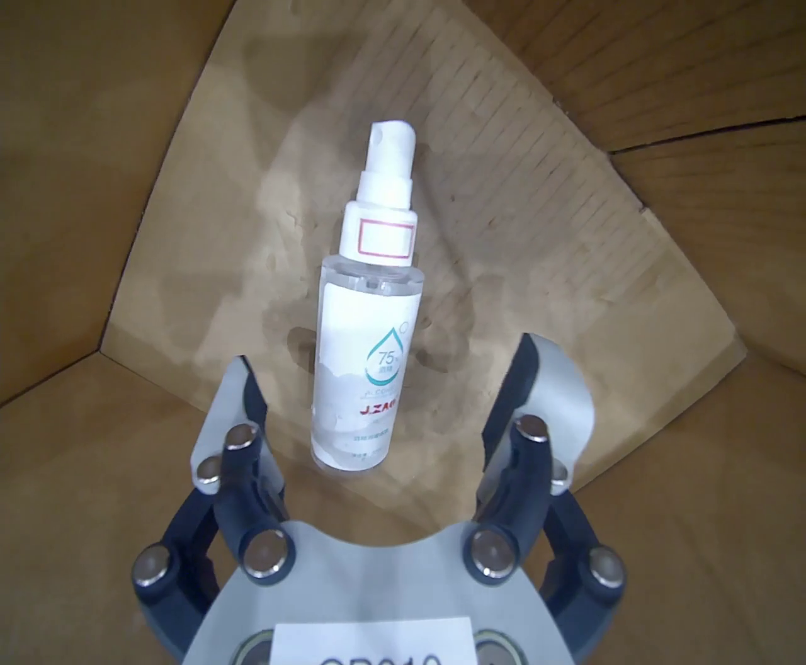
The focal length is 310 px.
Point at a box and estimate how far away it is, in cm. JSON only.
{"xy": [158, 208], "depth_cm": 12.8}
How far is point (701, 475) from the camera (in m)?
0.14
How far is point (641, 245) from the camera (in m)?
0.13
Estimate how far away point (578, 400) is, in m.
0.09
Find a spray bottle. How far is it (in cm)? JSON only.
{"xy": [368, 313], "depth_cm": 10.1}
